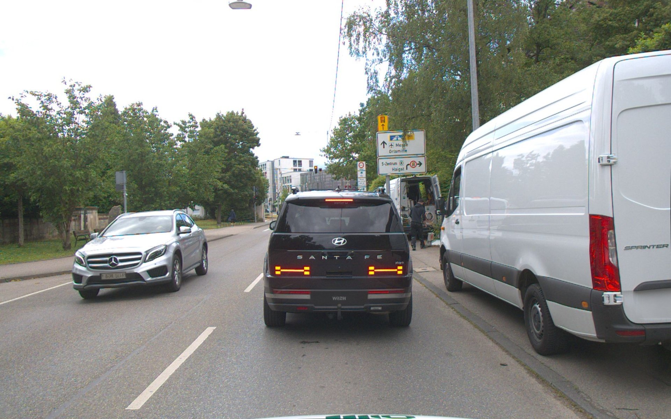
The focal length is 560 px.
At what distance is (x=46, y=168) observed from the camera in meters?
22.0

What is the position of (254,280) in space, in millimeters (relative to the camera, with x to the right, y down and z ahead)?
(-1801, 1493, 11786)

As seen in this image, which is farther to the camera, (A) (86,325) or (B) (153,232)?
(B) (153,232)

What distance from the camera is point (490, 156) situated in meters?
7.53

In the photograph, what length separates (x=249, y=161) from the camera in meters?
59.3

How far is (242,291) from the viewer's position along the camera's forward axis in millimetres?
10294

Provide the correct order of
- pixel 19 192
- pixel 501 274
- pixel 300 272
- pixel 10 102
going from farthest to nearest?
pixel 19 192 → pixel 10 102 → pixel 501 274 → pixel 300 272

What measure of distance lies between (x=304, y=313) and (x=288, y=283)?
853 mm

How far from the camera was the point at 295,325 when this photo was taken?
6354 millimetres

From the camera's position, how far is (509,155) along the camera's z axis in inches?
264

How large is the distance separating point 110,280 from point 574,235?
28.0 feet

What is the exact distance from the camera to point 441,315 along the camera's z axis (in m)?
8.04

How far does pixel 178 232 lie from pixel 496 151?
698 centimetres

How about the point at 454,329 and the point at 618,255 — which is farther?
the point at 454,329

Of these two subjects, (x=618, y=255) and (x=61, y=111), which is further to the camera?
(x=61, y=111)

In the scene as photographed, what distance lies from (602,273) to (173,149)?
3087 cm

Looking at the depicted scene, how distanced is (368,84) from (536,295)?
62.7ft

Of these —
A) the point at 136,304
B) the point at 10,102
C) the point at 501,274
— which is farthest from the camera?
the point at 10,102

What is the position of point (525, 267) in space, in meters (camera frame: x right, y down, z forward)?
(2.00, 0.63, 6.11)

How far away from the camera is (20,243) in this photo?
2531 cm

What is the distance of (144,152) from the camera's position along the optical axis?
3143cm

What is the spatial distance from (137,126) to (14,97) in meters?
10.4

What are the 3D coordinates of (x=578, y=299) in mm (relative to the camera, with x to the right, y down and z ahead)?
(2062, 772, 4899)
